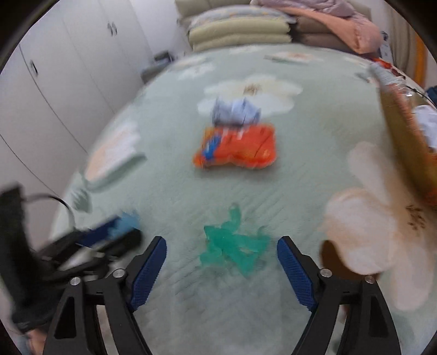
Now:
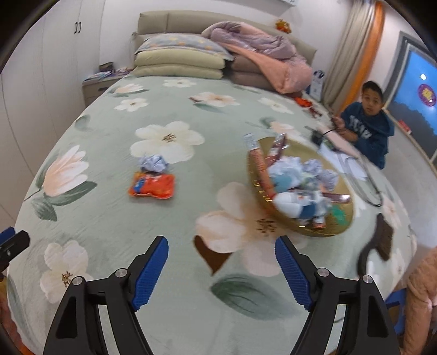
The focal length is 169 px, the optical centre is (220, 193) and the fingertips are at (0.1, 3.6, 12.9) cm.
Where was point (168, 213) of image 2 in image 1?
[270, 195]
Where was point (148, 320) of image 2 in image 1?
out of view
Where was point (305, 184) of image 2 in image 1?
out of view
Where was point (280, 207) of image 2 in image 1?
out of view
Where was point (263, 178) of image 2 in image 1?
[413, 130]
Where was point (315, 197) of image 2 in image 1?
out of view
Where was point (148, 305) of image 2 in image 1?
out of view
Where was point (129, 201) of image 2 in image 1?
[195, 176]
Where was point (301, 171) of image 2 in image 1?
out of view
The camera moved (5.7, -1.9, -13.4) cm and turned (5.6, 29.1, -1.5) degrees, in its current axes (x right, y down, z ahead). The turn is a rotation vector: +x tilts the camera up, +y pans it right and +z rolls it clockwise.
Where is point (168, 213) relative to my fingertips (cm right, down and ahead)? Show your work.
In image 1: (270, 195)
Lens distortion: too large to triangulate
Estimated depth ≈ 27.8 cm
Right of the camera ≈ -8.8 cm
Down from the camera ≈ 3.5 cm
Offset = (right, down, depth) - fingertips = (-8.8, 3.5, 27.8) - (0.1, 3.6, 12.9) = (-8.9, -0.1, 14.9) cm
Between the fingers? no
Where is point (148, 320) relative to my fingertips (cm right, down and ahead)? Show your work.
In image 1: out of view, so can't triangulate
Estimated depth ≈ 16.5 cm
Right of the camera ≈ -9.7 cm
Down from the camera ≈ 17.3 cm
Offset = (right, down, depth) - fingertips = (-9.7, 17.3, 16.5) - (0.1, 3.6, 12.9) = (-9.8, 13.7, 3.6) cm
Between the fingers? no
